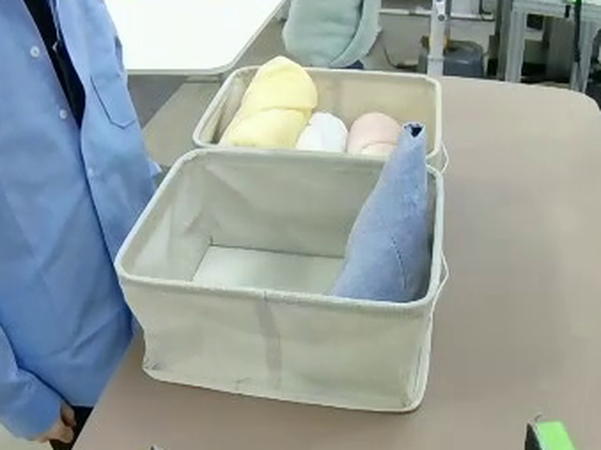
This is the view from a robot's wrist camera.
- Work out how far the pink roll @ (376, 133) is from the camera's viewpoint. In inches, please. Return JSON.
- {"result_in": 32.5}
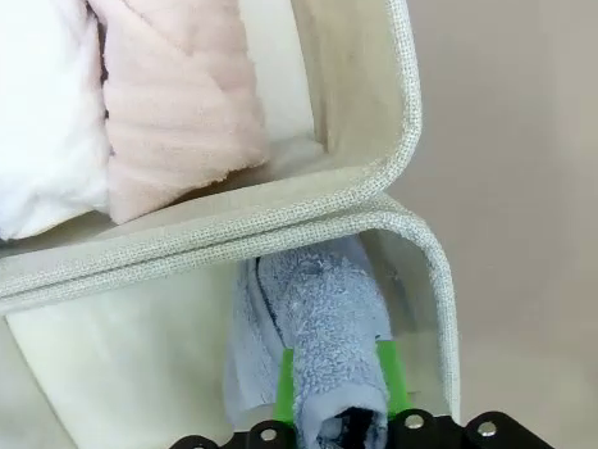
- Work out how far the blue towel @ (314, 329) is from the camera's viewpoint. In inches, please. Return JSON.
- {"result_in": 5.5}
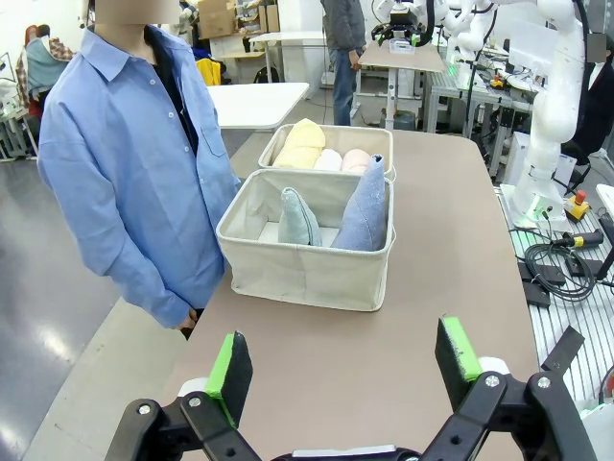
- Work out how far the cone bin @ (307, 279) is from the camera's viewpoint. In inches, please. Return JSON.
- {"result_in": 22.1}
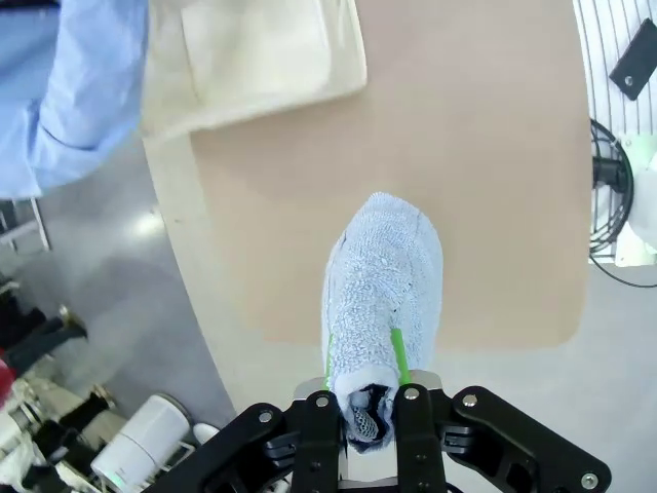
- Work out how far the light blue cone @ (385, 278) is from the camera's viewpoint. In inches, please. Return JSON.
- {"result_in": 6.5}
